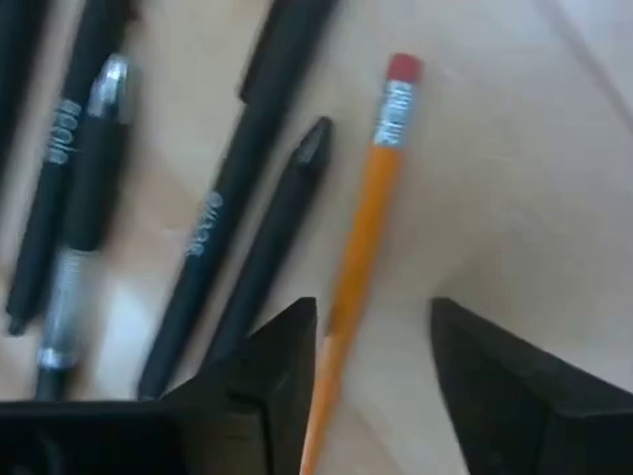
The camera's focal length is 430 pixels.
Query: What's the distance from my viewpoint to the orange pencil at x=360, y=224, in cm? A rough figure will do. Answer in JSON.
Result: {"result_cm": 11}
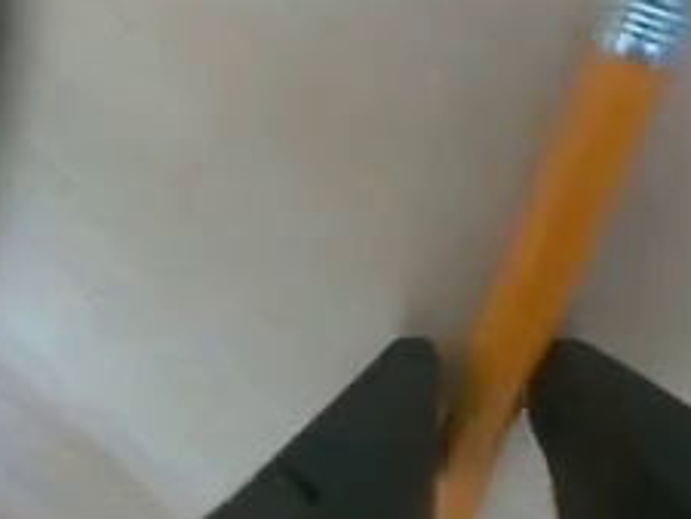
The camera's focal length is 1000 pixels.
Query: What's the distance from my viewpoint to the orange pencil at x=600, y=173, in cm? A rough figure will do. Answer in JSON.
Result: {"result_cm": 9}
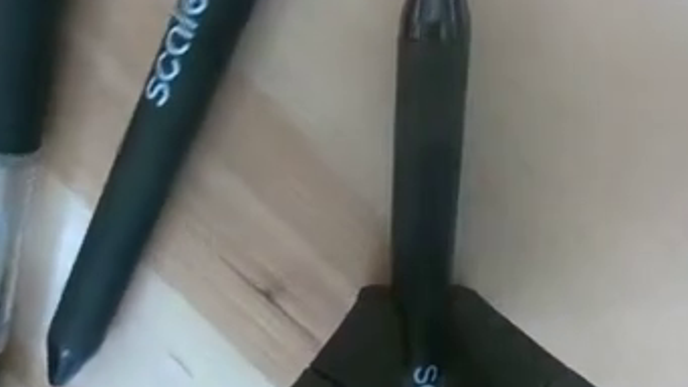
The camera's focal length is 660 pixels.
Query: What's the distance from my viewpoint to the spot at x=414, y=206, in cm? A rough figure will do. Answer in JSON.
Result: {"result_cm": 9}
